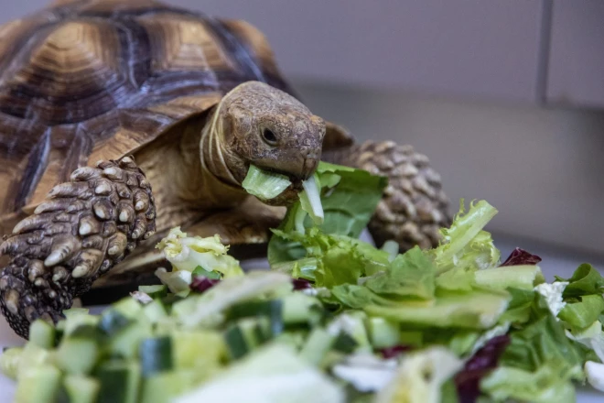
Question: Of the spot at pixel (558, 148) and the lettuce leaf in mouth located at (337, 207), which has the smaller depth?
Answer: That's the lettuce leaf in mouth located at (337, 207).

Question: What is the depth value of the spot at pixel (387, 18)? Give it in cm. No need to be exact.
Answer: About 70 cm.

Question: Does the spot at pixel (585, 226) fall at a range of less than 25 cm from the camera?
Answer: no

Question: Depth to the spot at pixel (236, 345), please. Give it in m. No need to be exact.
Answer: The spot at pixel (236, 345) sits about 0.31 m away.

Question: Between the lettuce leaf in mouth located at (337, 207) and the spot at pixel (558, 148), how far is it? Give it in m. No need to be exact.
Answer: Approximately 0.18 m.

